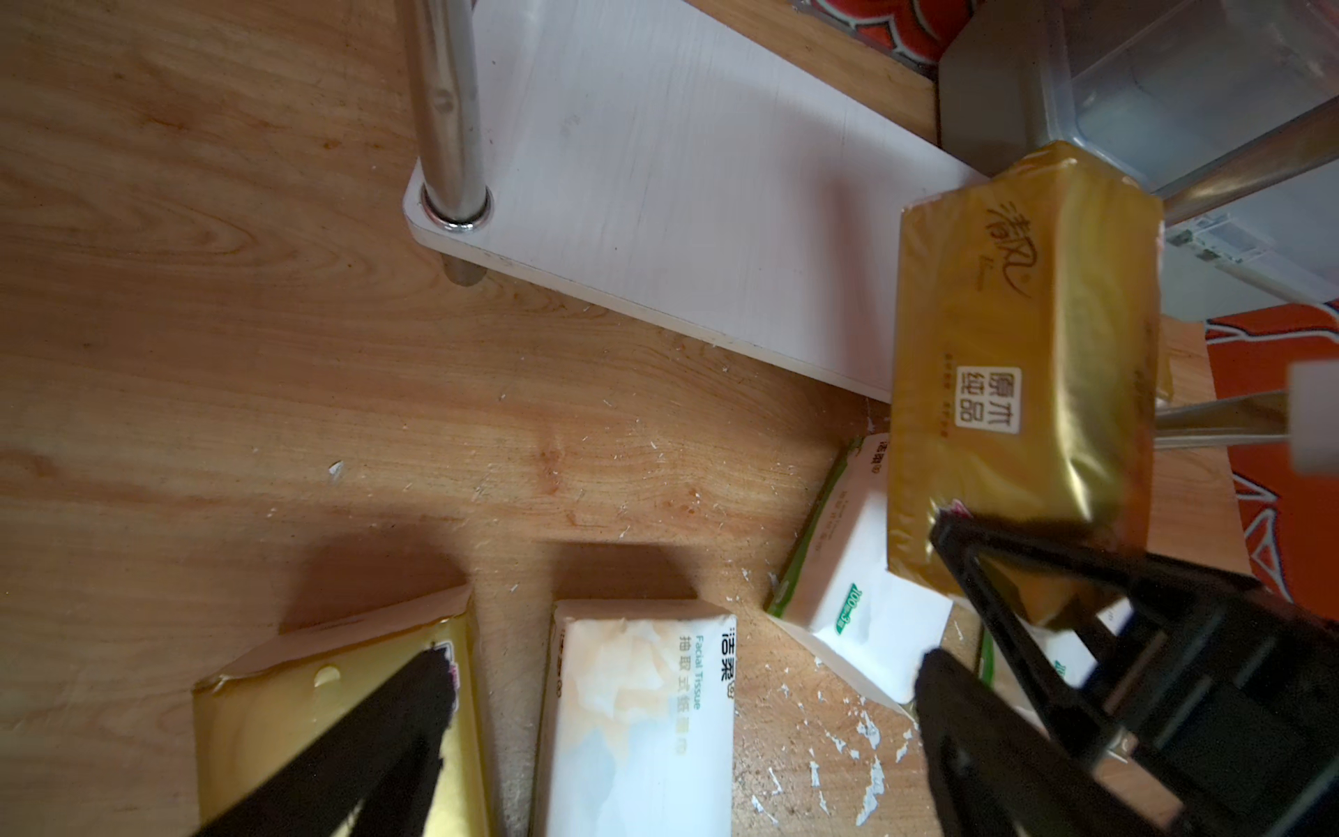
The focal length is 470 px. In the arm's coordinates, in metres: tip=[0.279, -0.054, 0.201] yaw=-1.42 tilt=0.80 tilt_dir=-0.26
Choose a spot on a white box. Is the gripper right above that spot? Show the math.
White box: pixel (639, 690)
Spot straight below the gripper: (551, 583)
Offset right in the picture ≈ 0.035 m
Offset up in the picture ≈ -0.040 m
Picture right, in the arm's axes = (cos(yaw), sin(yaw)) = (cos(-1.42), sin(-1.42)) = (0.150, -0.989)
Picture up, in the arm's axes = (-sin(yaw), cos(yaw)) = (0.989, 0.150)
Move = offset right × picture right + offset up × picture up = 0.035 × (0.150, -0.989) + (-0.040) × (0.989, 0.150) = (-0.034, -0.041) m
New position = tip + move = (0.279, -0.054) + (-0.034, -0.041) = (0.245, -0.095) m
Distance to move = √((-0.034)² + (-0.041)²) = 0.053 m
Lined up (within 0.02 m)? 0.053 ≥ 0.02, so no
